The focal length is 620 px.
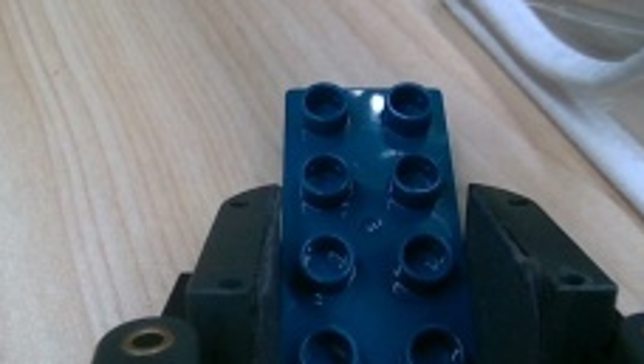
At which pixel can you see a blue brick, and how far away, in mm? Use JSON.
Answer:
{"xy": [374, 249], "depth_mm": 93}

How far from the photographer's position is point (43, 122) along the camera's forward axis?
0.131m

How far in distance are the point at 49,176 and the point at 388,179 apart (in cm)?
7.0

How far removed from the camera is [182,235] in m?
0.118

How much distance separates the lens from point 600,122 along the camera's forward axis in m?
0.130

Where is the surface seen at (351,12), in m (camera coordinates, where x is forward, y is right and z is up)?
(0.151, 0.007, 0.041)

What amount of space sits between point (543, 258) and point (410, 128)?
0.037 meters

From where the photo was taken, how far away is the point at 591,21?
14.6cm

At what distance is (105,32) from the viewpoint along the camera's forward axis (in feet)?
0.476

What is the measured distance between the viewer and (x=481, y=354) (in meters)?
0.085

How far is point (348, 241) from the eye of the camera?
94 millimetres

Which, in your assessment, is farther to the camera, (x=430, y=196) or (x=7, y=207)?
(x=7, y=207)

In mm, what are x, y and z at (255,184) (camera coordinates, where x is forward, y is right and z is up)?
(116, -12, -1)

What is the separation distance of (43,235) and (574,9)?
129 mm

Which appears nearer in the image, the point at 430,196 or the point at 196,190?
the point at 430,196

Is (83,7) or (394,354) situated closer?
(394,354)

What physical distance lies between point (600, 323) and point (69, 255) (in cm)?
9.1

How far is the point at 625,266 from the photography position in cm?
11.7
